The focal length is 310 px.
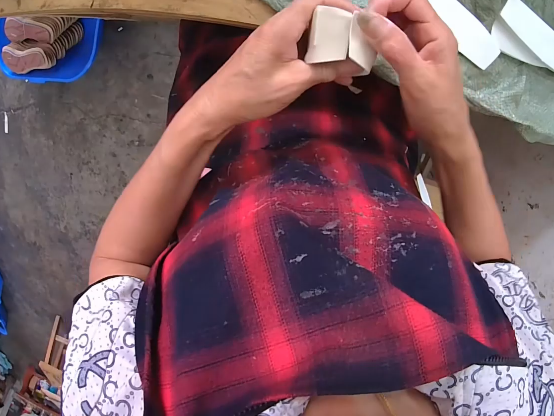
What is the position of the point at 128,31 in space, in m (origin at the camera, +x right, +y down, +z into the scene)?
(-0.503, -0.567, 0.800)

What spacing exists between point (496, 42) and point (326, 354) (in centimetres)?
34.9

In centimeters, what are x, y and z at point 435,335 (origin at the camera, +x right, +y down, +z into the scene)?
(7.8, 6.6, 12.9)

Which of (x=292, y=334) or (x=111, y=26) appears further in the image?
(x=111, y=26)

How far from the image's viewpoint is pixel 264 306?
0.167m

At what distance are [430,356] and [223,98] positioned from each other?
8.03 inches

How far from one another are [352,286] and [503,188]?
0.772 m

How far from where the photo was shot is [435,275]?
0.176m

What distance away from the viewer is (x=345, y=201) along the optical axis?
0.202 meters

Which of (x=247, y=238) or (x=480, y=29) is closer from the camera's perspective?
(x=247, y=238)

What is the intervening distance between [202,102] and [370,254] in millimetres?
155

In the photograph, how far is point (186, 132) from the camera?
8.60 inches

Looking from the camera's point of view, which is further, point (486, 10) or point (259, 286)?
point (486, 10)

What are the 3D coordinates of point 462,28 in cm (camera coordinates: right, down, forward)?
(19.7, -18.2, 23.5)

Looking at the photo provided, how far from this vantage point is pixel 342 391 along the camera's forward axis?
121 millimetres

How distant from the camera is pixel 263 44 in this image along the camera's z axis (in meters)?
0.182

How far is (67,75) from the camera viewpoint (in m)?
0.695

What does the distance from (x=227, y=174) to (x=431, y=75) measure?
0.657 feet

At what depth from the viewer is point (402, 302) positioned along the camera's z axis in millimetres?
142

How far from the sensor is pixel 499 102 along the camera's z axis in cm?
25.8

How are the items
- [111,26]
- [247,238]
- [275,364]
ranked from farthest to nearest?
[111,26] > [247,238] > [275,364]

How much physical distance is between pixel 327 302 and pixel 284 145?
0.583 feet

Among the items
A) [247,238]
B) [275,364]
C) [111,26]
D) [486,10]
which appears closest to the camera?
[275,364]
